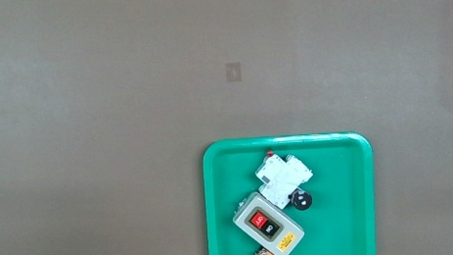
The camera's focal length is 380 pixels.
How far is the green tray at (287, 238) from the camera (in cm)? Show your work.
Real span ≈ 26.6 cm
Edges: (208, 243), (374, 233)
Apparent span = √((374 − 208)² + (243 − 233)²) = 166 px
Distance = focal length × real span / apparent span = 380 × 26.6 / 166 = 60.9 cm
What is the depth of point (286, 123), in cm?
60.6
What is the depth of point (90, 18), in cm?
59.1
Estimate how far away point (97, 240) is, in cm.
62.2
